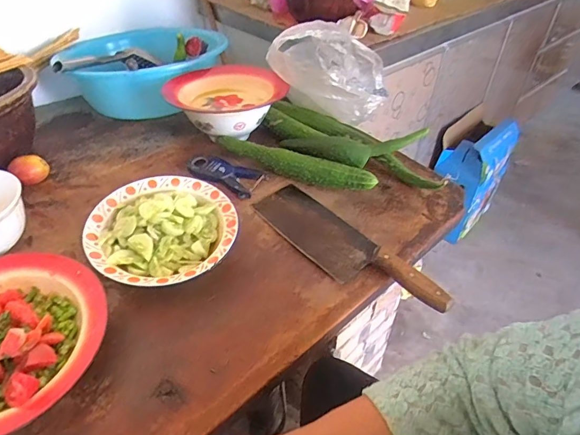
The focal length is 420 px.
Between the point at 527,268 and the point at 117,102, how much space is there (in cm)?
142.4

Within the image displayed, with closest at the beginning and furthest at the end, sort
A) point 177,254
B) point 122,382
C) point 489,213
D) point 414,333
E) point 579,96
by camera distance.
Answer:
point 122,382 < point 177,254 < point 414,333 < point 489,213 < point 579,96

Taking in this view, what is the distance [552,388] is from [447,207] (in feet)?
1.502

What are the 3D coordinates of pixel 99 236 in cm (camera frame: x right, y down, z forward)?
(-27.0, 2.6, 58.3)

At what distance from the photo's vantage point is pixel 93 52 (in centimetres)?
101.4

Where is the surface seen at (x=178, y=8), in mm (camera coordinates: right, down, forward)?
(-335, -628, 1225)

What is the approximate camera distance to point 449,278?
150.0 centimetres

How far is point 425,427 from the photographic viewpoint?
361mm

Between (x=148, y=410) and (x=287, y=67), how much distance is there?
0.527m

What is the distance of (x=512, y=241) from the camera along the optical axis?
1.616 meters

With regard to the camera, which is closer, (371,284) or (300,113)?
(371,284)

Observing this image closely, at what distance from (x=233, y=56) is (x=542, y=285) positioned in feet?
4.125

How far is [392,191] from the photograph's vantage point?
28.72 inches

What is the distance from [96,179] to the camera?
0.722 m

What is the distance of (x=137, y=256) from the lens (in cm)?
56.1

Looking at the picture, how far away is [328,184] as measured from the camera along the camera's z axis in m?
0.704

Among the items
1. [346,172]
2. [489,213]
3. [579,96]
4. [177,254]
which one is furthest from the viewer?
[579,96]

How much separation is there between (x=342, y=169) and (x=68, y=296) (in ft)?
1.471

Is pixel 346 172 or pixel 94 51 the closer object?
pixel 346 172

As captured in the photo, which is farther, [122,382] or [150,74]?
[150,74]

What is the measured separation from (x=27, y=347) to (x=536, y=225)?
1.772 m

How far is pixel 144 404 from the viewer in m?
0.444

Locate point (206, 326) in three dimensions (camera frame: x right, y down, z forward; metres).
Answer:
(-0.106, 0.138, 0.529)
